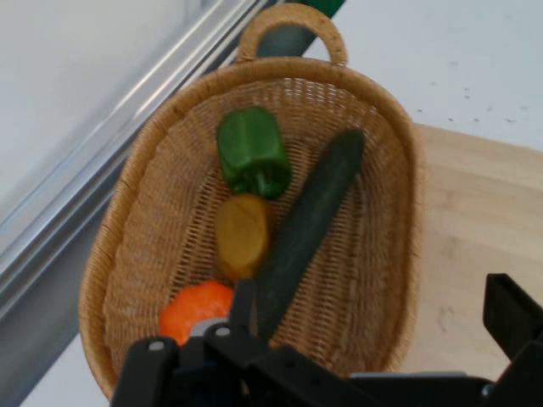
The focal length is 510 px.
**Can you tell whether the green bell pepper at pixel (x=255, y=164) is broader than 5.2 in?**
no

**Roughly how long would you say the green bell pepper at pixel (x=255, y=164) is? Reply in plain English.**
3.4 in.

